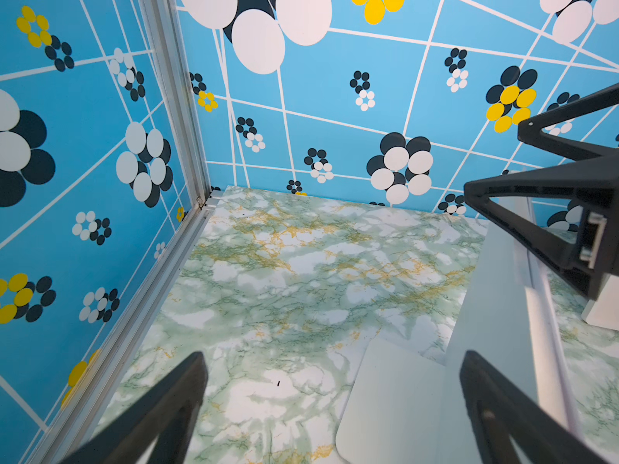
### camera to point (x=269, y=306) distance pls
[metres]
0.440 metres.

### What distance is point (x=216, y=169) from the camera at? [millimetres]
646 millimetres.

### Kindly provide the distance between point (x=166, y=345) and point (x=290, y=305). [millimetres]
182 millimetres.

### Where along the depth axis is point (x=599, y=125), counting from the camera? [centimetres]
46.7 centimetres.

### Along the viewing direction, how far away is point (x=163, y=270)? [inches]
21.2 inches.

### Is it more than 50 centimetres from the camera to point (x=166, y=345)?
No.

